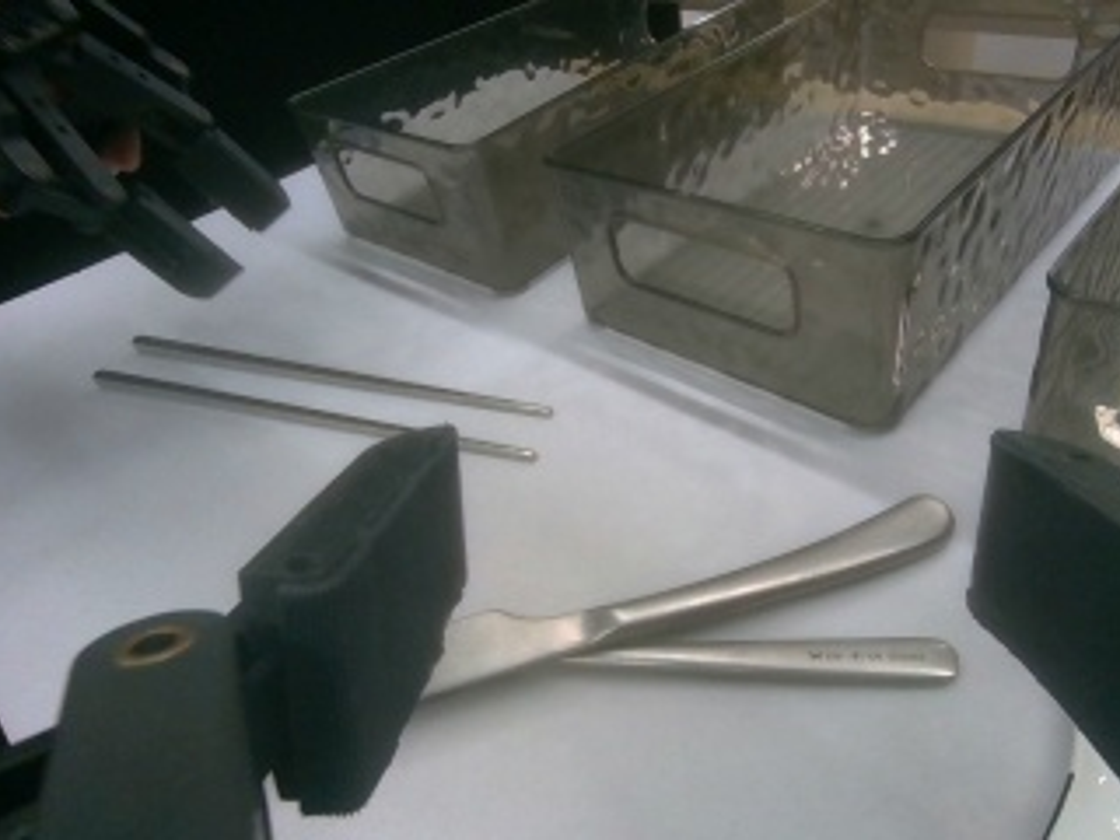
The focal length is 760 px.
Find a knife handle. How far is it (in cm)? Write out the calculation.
Location: (890, 537)
Opposite edges: (595, 642), (948, 517)
Size in pixels = √((948 - 595)² + (642 - 517)²) = 374 px
True size ≈ 11.3 cm
Distance from the camera = focal length · true size / size in pixels = 760 · 11.3 / 374 = 23.0 cm
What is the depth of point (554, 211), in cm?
37.0
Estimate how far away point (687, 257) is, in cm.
29.9
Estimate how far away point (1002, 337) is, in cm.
29.7
